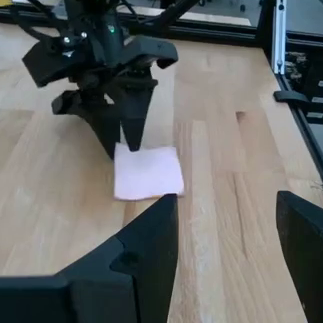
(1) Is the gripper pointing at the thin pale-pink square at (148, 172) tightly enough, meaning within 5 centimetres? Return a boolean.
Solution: False
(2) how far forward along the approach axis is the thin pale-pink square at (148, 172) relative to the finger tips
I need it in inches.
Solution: It's 9.6 inches.
